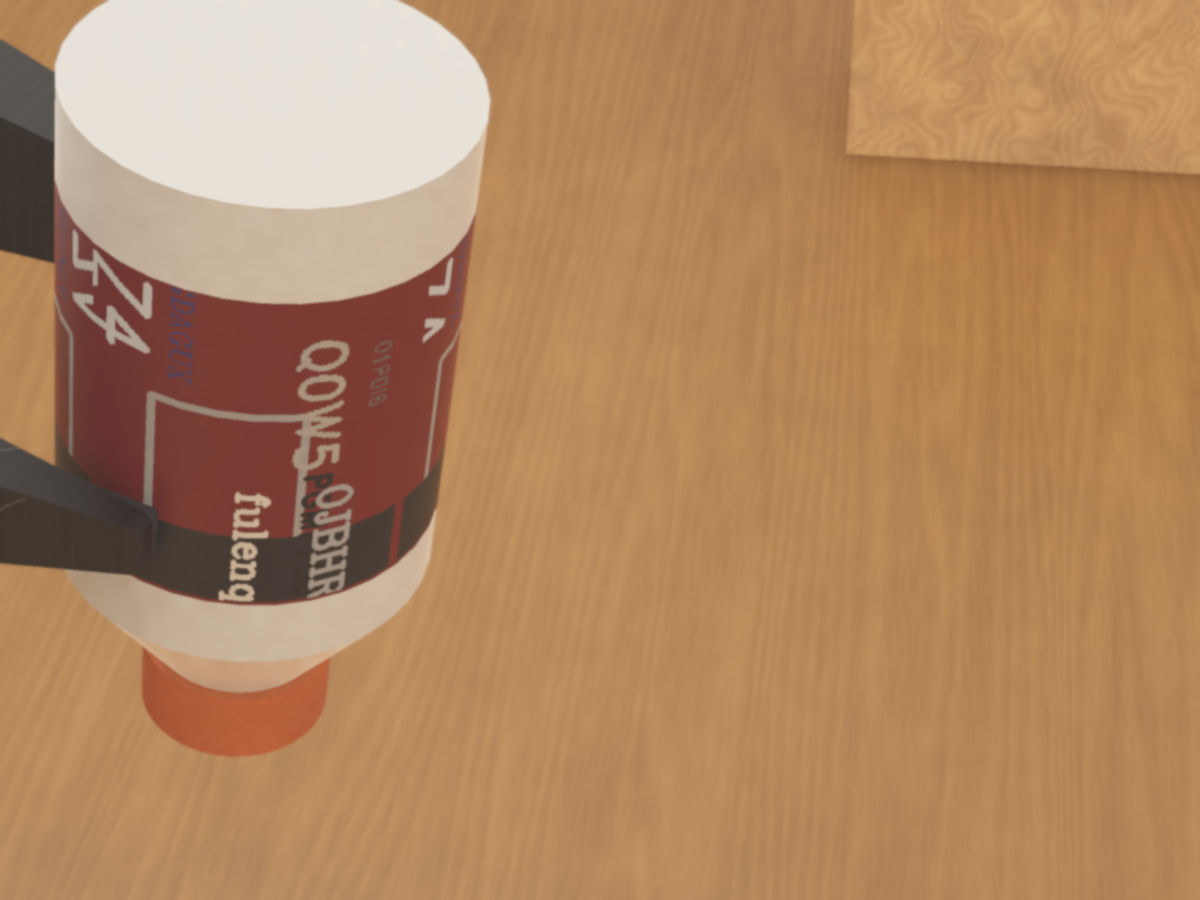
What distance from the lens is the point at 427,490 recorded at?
1.205 feet

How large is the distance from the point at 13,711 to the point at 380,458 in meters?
1.142

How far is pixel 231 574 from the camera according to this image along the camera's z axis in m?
0.353

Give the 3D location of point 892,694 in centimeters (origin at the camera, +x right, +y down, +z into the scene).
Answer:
(16.8, 14.0, 144.2)

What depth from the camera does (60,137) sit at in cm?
32.7

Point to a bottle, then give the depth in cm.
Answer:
(261, 330), 32.5 cm

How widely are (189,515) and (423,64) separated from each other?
0.070 meters

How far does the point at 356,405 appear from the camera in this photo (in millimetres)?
339

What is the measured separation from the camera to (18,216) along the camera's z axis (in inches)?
16.09

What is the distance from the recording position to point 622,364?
169.3 centimetres

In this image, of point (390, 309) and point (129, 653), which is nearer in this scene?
point (390, 309)

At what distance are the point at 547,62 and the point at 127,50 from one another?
1.696 meters

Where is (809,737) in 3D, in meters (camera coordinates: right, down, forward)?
(0.118, 0.162, 1.416)

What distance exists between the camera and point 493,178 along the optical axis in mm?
1878

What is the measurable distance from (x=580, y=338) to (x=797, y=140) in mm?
302

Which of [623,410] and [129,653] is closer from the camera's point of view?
[129,653]

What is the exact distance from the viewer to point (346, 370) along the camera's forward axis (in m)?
0.334

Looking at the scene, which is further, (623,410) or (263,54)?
(623,410)
